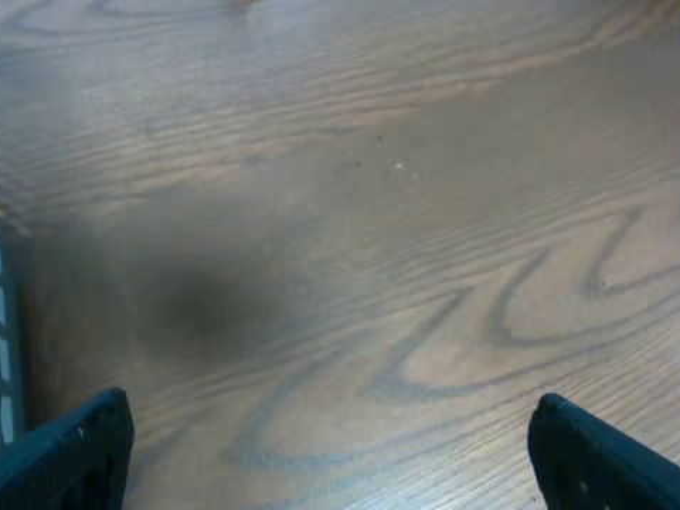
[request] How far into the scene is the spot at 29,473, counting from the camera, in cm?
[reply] Its depth is about 6.4 centimetres.
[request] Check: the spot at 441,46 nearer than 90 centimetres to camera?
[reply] Yes.
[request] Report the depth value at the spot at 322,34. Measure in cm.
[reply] It's about 48.5 centimetres away.
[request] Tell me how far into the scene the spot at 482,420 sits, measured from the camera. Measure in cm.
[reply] 33.3 centimetres from the camera.
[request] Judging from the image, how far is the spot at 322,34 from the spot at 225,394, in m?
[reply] Roughly 0.374 metres in a straight line.
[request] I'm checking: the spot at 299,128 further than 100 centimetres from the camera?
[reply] No.
